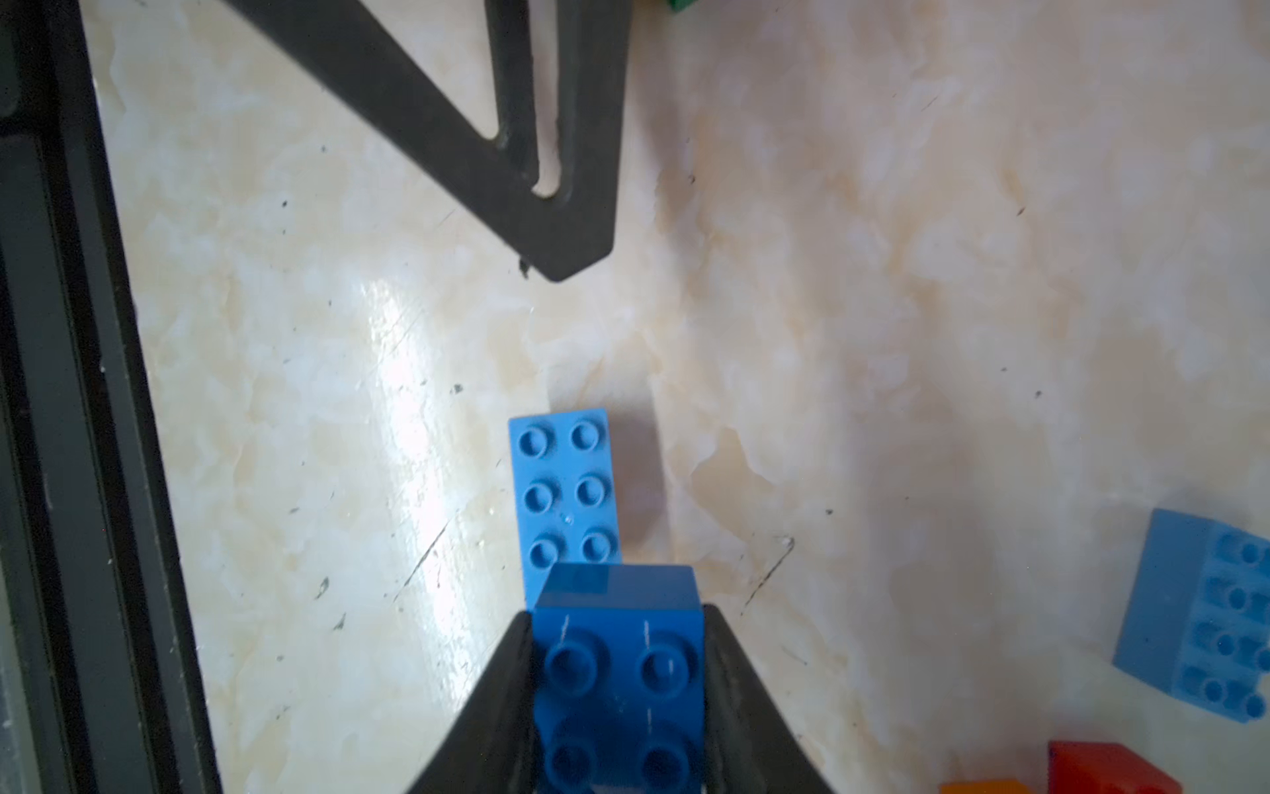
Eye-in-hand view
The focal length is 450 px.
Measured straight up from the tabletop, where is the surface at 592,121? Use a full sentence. The surface at 592,121 is 109 mm above the tabletop.
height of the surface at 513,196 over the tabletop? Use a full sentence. The surface at 513,196 is 105 mm above the tabletop.
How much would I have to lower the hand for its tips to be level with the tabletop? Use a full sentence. The fingertips are 85 mm off the tabletop.
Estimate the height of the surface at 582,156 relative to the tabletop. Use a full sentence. Relative to the tabletop, the height of the surface at 582,156 is 106 mm.
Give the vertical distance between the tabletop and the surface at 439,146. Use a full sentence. Measured up from the tabletop, the surface at 439,146 is at 114 mm.
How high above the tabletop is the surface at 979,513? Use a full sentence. The surface at 979,513 is 0 mm above the tabletop.
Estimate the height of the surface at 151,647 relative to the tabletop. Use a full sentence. The surface at 151,647 is 0 mm above the tabletop.
